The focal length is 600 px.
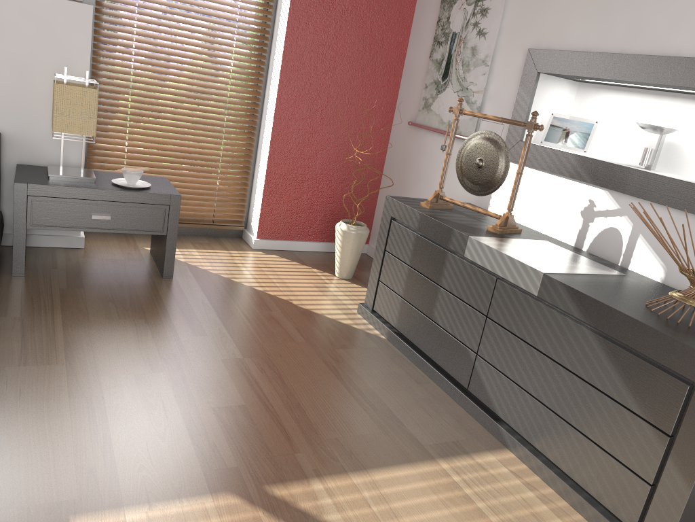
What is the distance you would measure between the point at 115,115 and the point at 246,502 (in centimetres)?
247

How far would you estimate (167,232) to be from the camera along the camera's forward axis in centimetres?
290

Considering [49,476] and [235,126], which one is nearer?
[49,476]

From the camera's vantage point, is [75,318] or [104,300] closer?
[75,318]

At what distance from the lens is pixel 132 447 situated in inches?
66.7

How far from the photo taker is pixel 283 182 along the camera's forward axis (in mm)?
3665

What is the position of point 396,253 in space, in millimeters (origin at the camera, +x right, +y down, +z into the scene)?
(221, -35, 2737)

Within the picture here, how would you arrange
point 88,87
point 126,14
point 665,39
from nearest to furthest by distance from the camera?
point 665,39, point 88,87, point 126,14

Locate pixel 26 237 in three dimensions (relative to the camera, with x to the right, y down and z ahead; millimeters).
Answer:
(-1616, -118, 3032)

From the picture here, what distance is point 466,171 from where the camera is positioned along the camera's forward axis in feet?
8.58

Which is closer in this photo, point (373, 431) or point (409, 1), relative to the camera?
point (373, 431)

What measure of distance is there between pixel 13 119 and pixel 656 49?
2801 millimetres

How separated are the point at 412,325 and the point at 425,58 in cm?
176

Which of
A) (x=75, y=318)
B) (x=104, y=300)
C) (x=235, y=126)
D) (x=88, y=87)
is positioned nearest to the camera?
(x=75, y=318)

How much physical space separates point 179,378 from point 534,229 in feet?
5.49

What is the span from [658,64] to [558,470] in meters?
1.49

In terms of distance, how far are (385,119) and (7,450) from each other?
2.87 meters

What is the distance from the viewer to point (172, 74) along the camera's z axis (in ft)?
11.0

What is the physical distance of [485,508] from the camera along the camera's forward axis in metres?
1.72

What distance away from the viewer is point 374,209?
4.01 metres

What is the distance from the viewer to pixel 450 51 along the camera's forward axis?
331 centimetres

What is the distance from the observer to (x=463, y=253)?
7.59 ft

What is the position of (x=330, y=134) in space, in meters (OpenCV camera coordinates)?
(-0.11, -0.78, 3.69)
